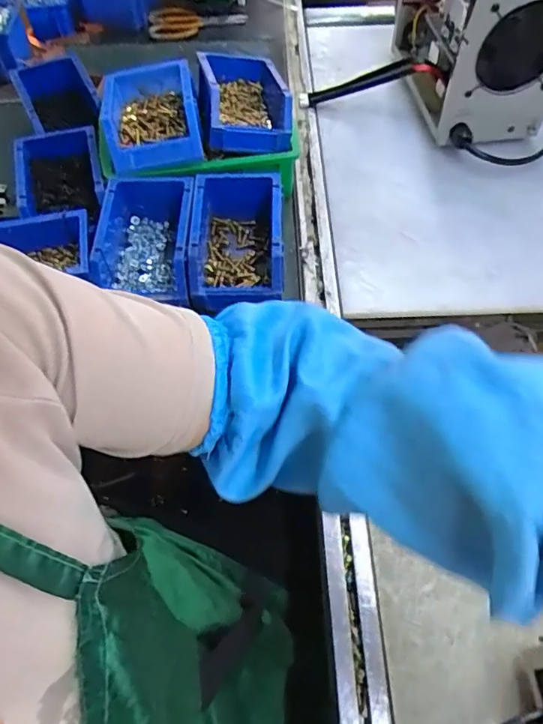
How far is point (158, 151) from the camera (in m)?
0.615
